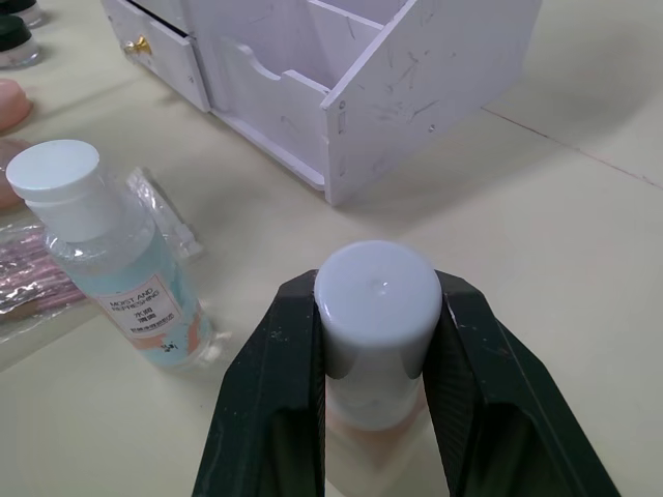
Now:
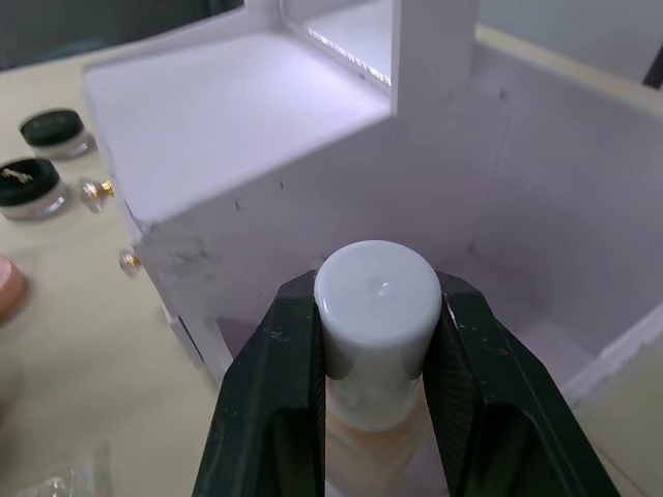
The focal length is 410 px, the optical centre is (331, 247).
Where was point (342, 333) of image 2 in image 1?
moved
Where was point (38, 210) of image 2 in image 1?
[18, 61]
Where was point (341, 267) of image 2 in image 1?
moved
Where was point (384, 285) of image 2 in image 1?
moved
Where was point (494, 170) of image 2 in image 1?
out of view
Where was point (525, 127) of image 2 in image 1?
out of view
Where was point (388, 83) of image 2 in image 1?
out of view
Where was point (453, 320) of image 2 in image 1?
on the gripper
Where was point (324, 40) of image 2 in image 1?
out of view
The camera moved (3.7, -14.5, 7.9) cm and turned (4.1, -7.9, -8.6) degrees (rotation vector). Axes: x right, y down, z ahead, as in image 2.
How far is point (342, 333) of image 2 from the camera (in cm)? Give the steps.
Same point in image 1: it moved, so can't triangulate
Depth by eye ≈ 7.2 cm
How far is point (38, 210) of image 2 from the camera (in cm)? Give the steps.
Same point in image 1: (18, 61)
Lens distortion: small
Corrected for the turn = (18, 61) rotated by (-4.1, 7.9, 8.6) degrees = (132, 73)
Disparity in y = 73 − 210 = -137 px
Pixels from centre = 73 − 247 = -174 px
Depth = (focal length × move down − pixels from centre × move ahead) / disparity = (410 × (-14.5) − (-174) × 7.9) / (-137) = (-5945 − (-1374.6)) / (-137) = -4570.4 / (-137) = 33.4 cm
